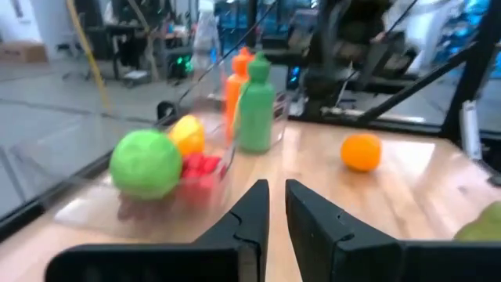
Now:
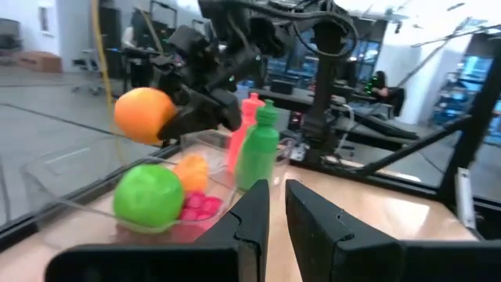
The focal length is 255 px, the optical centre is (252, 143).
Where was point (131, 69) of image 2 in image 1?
[119, 47]
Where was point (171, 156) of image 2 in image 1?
[169, 126]
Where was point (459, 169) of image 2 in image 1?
[464, 103]
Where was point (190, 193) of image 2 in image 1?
[189, 155]
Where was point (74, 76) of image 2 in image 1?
[62, 62]
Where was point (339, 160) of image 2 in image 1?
[340, 110]
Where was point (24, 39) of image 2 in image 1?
[2, 30]
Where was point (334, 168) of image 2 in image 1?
[335, 119]
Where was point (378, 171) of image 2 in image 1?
[380, 116]
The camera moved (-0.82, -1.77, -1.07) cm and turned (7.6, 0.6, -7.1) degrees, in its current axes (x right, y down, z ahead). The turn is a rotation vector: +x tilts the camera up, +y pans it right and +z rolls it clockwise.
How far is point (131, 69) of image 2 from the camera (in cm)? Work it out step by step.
In image 1: (119, 47)
Lens distortion: small
Without the rotation = (119, 47) rotated by (-7.6, -0.6, 7.1) degrees = (132, 69)
Disparity in x = 132 - 131 = 1 px, too small to triangulate
Estimated depth ≈ 415.3 cm
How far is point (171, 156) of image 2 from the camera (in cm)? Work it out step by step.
In image 1: (169, 126)
Lens distortion: small
Without the rotation = (169, 126) rotated by (-7.6, -0.6, 7.1) degrees = (167, 149)
Disparity in y = 149 - 156 = -7 px, too small to triangulate
Estimated depth ≈ 65.5 cm
